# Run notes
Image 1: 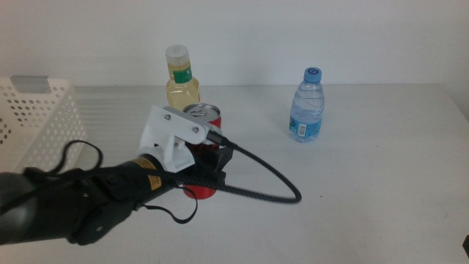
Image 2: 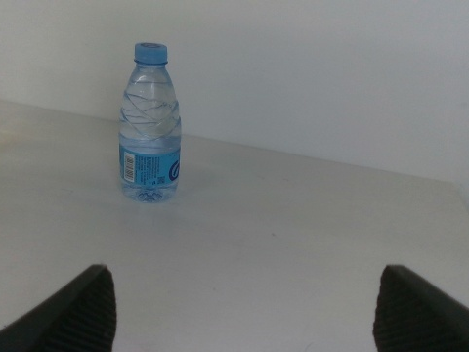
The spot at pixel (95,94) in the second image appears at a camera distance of 67 cm.
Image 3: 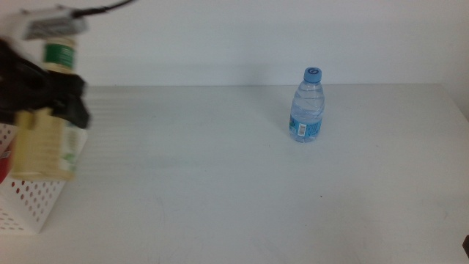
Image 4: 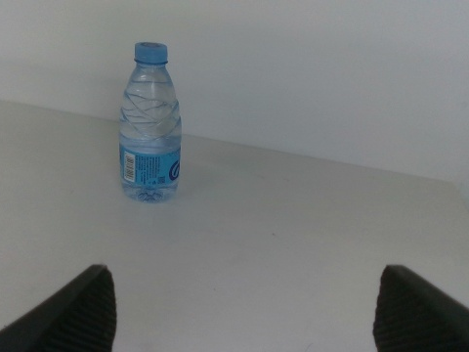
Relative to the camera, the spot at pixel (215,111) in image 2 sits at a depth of 65 cm.
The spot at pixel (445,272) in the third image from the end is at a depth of 44 cm.
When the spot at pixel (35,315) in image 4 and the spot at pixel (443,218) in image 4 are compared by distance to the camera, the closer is the spot at pixel (35,315) in image 4.
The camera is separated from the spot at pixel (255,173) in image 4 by 58 cm.
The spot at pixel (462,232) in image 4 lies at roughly 51 cm from the camera.
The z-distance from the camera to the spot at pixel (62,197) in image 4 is 47 cm.
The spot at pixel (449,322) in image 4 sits 9 cm from the camera.
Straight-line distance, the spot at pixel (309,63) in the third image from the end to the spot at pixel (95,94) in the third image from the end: 32 cm.
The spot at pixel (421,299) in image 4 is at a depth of 10 cm.
